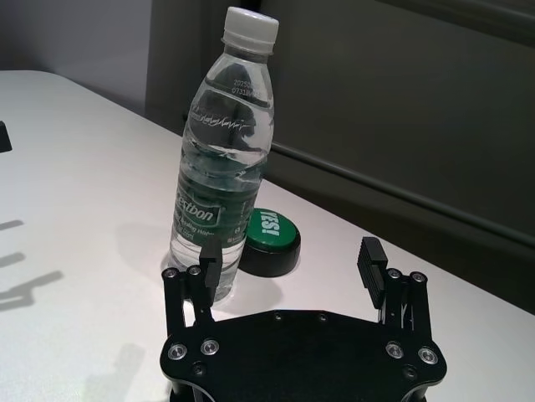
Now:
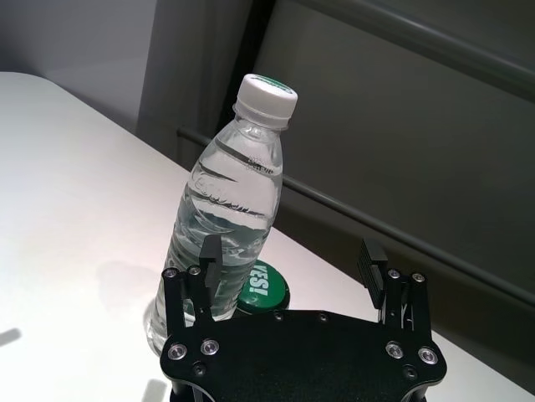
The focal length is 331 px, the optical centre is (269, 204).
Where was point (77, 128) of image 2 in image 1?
[89, 114]
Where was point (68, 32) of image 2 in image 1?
[71, 26]
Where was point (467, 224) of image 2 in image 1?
[476, 179]
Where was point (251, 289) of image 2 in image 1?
[263, 230]
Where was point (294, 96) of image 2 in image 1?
[276, 21]
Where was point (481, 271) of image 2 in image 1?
[493, 222]
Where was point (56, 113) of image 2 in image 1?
[68, 103]
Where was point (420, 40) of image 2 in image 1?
out of view
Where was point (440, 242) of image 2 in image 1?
[451, 200]
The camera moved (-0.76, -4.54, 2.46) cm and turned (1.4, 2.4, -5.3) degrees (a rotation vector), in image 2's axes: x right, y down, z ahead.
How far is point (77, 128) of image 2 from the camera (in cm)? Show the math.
Match in image 1: (89, 114)
Lens distortion: small
Without the rotation = (89, 114) rotated by (-1.4, -2.4, 5.3) degrees = (81, 104)
Disparity in y = 104 − 128 = -24 px
Pixels from centre = 104 − 204 = -100 px
Depth = (focal length × move down − pixels from centre × move ahead) ÷ disparity = (331 × (-4.54) − (-100) × 2.46) ÷ (-24) = (-1502.74 − (-246)) ÷ (-24) = -1256.74 ÷ (-24) = 52.4 cm
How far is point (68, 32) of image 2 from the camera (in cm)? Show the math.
Match in image 1: (71, 26)
Lens distortion: small
Without the rotation = (71, 26) rotated by (-1.4, -2.4, 5.3) degrees = (72, 14)
Disparity in y = 14 − 32 = -18 px
Pixels from centre = 14 − 204 = -190 px
Depth = (focal length × move down − pixels from centre × move ahead) ÷ disparity = (331 × (-4.54) − (-190) × 2.46) ÷ (-18) = (-1502.74 − (-467.4)) ÷ (-18) = -1035.34 ÷ (-18) = 57.5 cm
